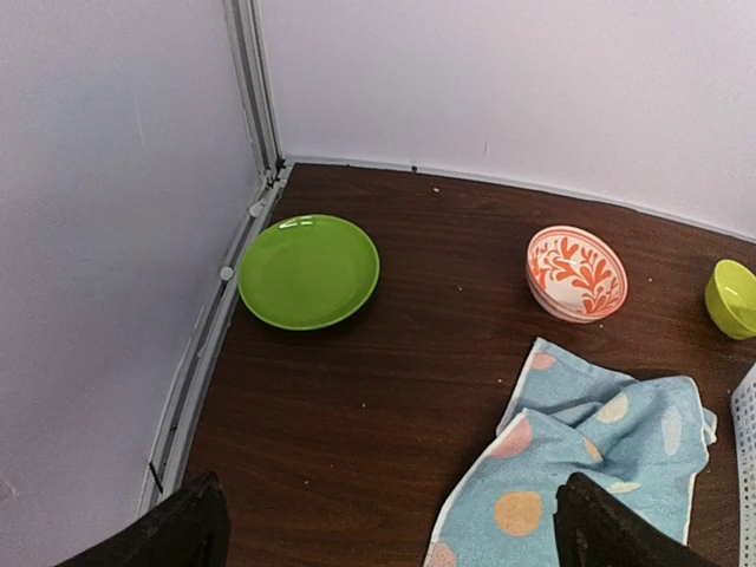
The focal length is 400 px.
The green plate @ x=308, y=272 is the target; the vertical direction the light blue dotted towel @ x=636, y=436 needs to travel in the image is up.
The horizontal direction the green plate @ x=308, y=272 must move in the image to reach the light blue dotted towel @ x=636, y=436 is right.
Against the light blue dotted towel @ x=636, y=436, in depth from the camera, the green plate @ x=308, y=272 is farther.
